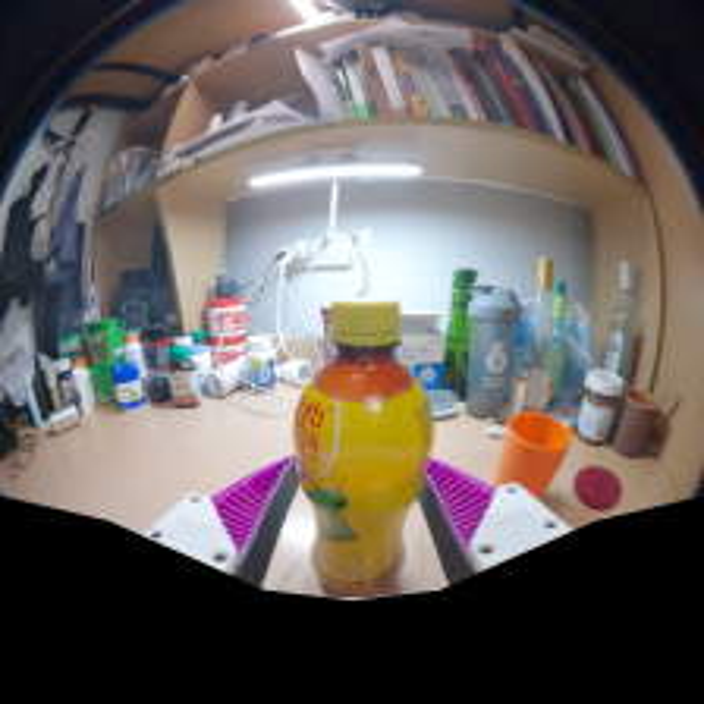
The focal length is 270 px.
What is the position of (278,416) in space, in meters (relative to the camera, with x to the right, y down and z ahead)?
(-0.126, 0.110, 0.439)

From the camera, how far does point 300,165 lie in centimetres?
42.8

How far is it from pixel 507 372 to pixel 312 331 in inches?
20.81

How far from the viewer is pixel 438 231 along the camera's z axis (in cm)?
63.6

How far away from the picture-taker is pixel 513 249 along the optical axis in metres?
0.600

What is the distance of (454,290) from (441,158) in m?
0.253

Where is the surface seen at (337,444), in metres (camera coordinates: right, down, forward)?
(-0.006, 0.036, 0.100)

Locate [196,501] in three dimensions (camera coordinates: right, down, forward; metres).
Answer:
(-0.063, 0.061, 0.084)

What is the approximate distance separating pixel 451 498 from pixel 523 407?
1.263 ft

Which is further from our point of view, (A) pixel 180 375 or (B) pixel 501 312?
(A) pixel 180 375

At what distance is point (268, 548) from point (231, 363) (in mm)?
521

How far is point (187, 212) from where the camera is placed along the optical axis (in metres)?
0.514

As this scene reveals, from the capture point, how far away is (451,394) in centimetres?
46.8

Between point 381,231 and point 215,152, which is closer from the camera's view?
point 215,152

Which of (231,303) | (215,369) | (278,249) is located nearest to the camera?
(215,369)

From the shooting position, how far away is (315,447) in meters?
0.105

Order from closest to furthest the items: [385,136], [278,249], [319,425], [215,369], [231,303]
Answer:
[319,425] < [385,136] < [215,369] < [231,303] < [278,249]

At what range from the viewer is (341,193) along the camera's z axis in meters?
0.657

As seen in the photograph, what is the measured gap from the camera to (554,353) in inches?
15.62

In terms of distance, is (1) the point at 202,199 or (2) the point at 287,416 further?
(1) the point at 202,199

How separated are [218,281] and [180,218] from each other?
19.5 centimetres

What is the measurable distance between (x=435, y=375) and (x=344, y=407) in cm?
42.4

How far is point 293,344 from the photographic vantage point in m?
0.679
